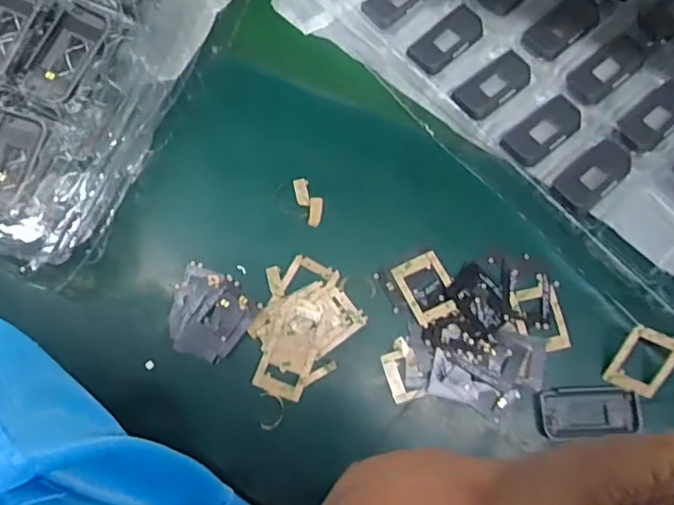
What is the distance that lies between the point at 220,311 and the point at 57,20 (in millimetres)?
248

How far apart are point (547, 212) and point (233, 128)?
0.276 meters

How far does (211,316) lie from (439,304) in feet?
0.608

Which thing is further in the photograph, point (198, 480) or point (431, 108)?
point (431, 108)

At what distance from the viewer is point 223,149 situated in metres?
0.500

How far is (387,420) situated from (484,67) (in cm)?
32.0

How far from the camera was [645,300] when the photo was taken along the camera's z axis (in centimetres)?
46.9

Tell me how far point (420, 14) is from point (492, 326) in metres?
0.286

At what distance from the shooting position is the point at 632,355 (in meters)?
0.471

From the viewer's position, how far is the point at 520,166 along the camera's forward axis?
0.496 m

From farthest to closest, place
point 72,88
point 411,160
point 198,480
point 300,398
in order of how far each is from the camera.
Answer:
point 411,160 > point 300,398 > point 72,88 > point 198,480

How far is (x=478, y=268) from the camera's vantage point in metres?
0.486

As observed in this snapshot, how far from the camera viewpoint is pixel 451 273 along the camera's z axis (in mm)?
480

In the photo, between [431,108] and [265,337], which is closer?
[265,337]

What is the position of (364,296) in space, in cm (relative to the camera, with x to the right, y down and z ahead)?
(2.3, 3.7, 47.6)

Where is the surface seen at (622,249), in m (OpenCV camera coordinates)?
(0.234, -0.002, 0.488)

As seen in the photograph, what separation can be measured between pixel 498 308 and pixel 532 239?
0.068 meters

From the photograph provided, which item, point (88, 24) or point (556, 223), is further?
point (556, 223)

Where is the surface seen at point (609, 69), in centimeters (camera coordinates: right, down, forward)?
(24.5, -16.6, 53.4)

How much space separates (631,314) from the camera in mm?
479

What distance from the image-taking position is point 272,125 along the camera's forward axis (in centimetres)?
49.8

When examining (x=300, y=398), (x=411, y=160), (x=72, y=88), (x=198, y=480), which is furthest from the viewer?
(x=411, y=160)

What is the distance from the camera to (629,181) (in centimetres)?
51.2
